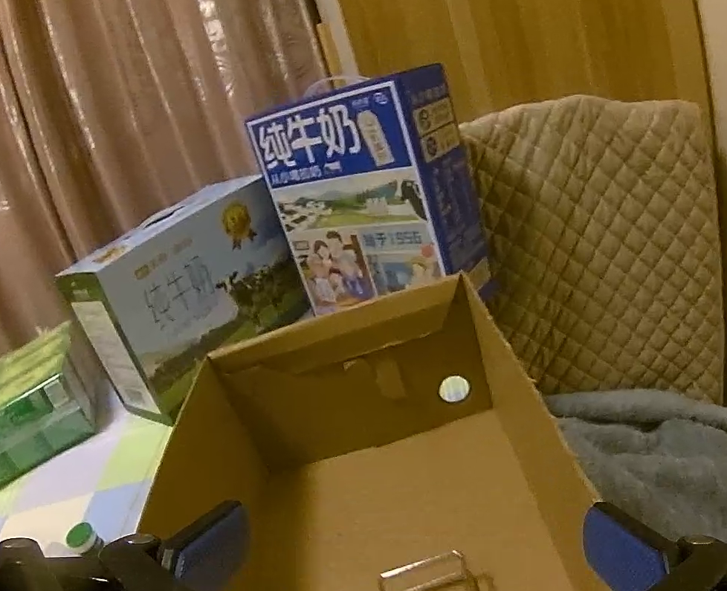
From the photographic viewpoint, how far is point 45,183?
144.4 centimetres

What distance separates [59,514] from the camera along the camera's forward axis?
518 mm

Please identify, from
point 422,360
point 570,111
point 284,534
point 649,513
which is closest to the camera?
point 284,534

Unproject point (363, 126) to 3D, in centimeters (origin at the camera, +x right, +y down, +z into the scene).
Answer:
(-0.3, -17.3, 55.1)

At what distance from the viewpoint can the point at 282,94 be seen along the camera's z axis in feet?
4.84

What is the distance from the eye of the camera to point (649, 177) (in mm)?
659

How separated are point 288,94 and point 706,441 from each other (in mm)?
1333

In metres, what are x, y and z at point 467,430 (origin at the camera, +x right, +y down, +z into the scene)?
(0.086, 0.111, 0.447)

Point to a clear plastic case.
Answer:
(430,586)

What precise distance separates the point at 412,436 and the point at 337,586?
0.16 m

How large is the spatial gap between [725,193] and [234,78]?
1181 millimetres

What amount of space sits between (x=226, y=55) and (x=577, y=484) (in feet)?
4.69

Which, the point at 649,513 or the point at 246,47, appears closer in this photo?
the point at 649,513

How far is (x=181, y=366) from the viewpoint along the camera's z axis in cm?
61.7

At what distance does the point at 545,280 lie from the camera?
69.8cm

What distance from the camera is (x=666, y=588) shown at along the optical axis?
0.212ft

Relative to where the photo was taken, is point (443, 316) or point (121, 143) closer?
point (443, 316)

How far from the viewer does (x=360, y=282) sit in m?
0.66
